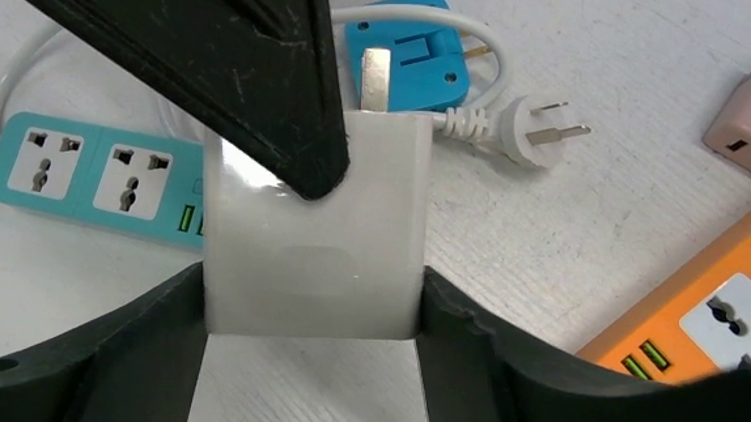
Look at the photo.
### If each object's y is its pixel distance from the top edge of the image, which is nearer zero, the orange power strip or the white charger block at <330, 265>? Answer in JSON.
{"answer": "the white charger block"}

### If the white charger block at <330, 265> were moved to exactly where the orange power strip is, would it look bigger in the photo? Answer in JSON.
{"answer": "no"}

### To shift a digital zoom from framing the orange power strip to framing the white charger block at <330, 265>, which horizontal direction must the view pan in the image, left or right? Answer in JSON.
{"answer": "left"}

### In a Cartesian frame with y pointing up over the image, would subtracting the y of the orange power strip from the y of the white charger block at <330, 265> give a negative or positive number? Answer in JSON.
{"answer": "positive"}

### Is the orange power strip closest to the right or left edge of the photo? Answer in JSON.
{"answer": "right"}

